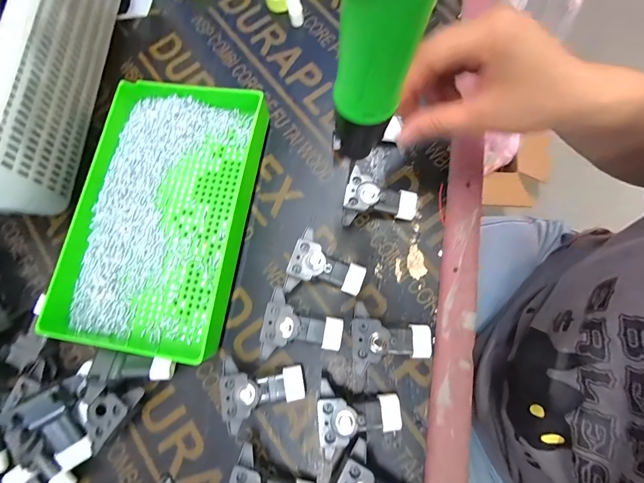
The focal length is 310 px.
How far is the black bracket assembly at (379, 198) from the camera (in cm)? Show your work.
Endpoints: (343, 197), (417, 197)
Real span ~ 6.8 cm
Span in the image = 417 - 343 = 74 px
Distance = focal length * real span / span in the image = 310 * 6.8 / 74 = 28.5 cm
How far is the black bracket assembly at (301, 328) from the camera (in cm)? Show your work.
Endpoints: (261, 325), (343, 325)
Real span ~ 7.0 cm
Span in the image = 343 - 261 = 82 px
Distance = focal length * real span / span in the image = 310 * 7.0 / 82 = 26.5 cm
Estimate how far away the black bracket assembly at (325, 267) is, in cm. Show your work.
Endpoints: (286, 268), (366, 268)
Real span ~ 7.1 cm
Span in the image = 366 - 286 = 80 px
Distance = focal length * real span / span in the image = 310 * 7.1 / 80 = 27.5 cm
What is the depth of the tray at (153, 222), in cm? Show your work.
Endpoints: (181, 83), (122, 352)
Real span ~ 25.7 cm
Span in the image = sqrt((181 - 122)**2 + (352 - 83)**2) = 275 px
Distance = focal length * real span / span in the image = 310 * 25.7 / 275 = 29.0 cm
